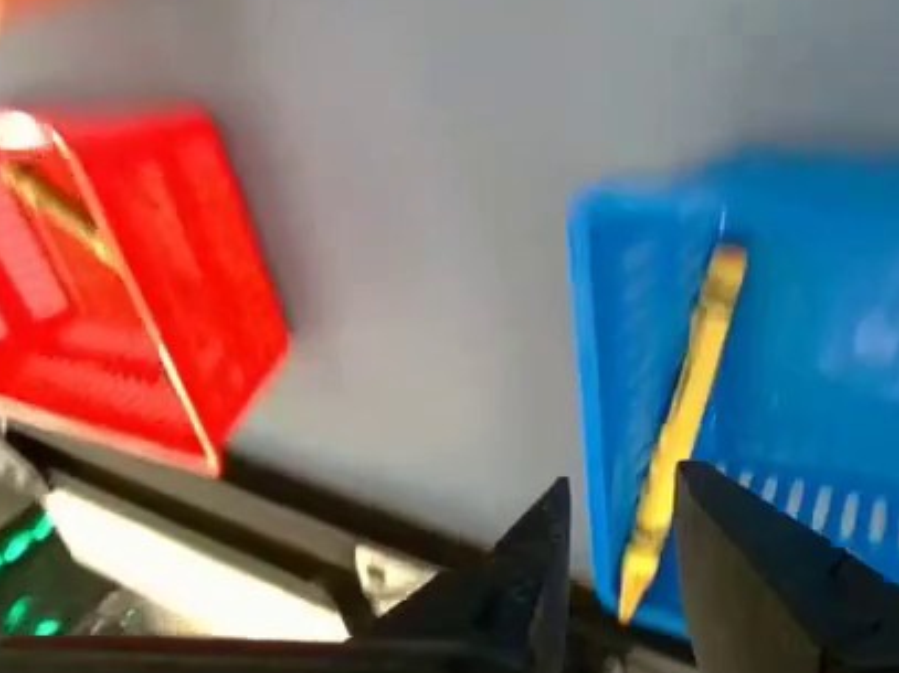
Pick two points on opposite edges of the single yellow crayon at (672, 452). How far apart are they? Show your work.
True span ≈ 9.7 cm
Opposite edges: (623, 623), (733, 246)
Span in the image = √((733 − 623)² + (623 − 246)²) = 393 px
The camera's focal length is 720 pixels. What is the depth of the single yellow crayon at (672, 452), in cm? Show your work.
Depth = focal length × true span ÷ span in the image = 720 × 9.7 ÷ 393 = 17.8 cm
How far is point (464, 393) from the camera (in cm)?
24.8
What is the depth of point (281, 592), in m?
0.358
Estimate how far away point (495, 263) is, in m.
0.214
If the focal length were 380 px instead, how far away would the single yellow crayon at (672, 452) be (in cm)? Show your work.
Depth = focal length × true span ÷ span in the image = 380 × 9.7 ÷ 393 = 9.4 cm
